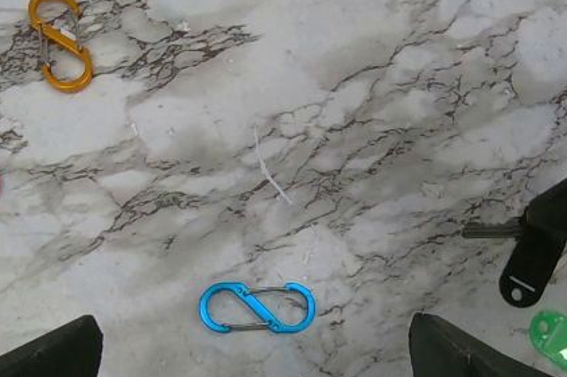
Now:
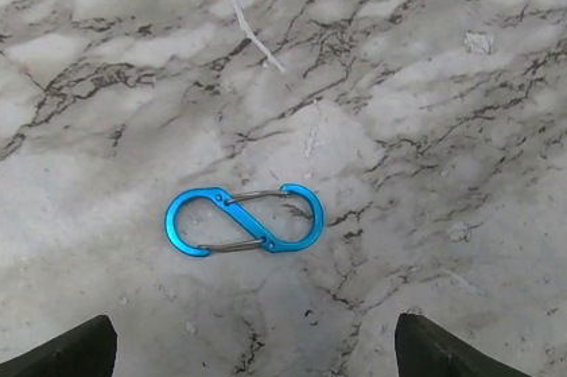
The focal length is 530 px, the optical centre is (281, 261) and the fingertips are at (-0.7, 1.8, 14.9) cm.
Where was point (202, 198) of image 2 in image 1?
[227, 290]
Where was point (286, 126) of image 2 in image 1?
[291, 242]
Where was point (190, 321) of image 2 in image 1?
out of view
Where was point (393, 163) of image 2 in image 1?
[368, 272]
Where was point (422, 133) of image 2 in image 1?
[389, 252]
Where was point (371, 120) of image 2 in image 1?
[352, 240]
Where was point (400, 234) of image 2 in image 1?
[372, 325]
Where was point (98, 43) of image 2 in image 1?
[162, 178]
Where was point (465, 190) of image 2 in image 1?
[421, 294]
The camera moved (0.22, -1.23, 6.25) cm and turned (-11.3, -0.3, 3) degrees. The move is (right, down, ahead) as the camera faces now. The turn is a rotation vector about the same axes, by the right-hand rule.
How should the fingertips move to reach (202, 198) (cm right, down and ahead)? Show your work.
In image 1: (227, 290)
Lens distortion: small
Corrected for the turn = (227, 290) rotated by (11.3, 0.3, -3) degrees = (228, 188)
Shift in x = 228 - 202 = 26 px
Pixels from centre = 228 - 281 = -53 px
Depth = (focal length * move right - pixels from centre * move ahead) / shift = (530 * 0.22 - (-53) * 6.25) / 26 = (116.6 - (-331.25)) / 26 = 447.85 / 26 = 17.2 cm
Right of the camera = (x - centre x) * depth / focal length = (202 - 281) * 17.2 / 530 = -2.6 cm
Down from the camera = (y - centre y) * depth / focal length = (198 - 261) * 17.2 / 530 = -2.0 cm
From the fingertips = (right, down, depth) - fingertips = (-2.6, -2.0, 17.2) - (-0.7, 1.8, 14.9) = (-1.9, -3.8, 2.3) cm
If I closed now, would that point be between the fingertips? no
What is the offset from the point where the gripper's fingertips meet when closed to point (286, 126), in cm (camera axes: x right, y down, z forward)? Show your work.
In image 1: (291, 242)
Lens distortion: small
Corrected for the turn = (291, 242) rotated by (11.3, 0.3, -3) degrees = (290, 135)
Shift in y = 135 - 126 = 9 px, too small to triangulate
Depth ≈ 17.9 cm
Right of the camera = (x - centre x) * depth / focal length = (286 - 281) * 17.9 / 530 = 0.2 cm
Down from the camera = (y - centre y) * depth / focal length = (126 - 261) * 17.9 / 530 = -4.6 cm
From the fingertips = (right, down, depth) - fingertips = (0.2, -4.6, 17.9) - (-0.7, 1.8, 14.9) = (0.9, -6.4, 3.0) cm
If I closed now, would that point be between the fingertips? no
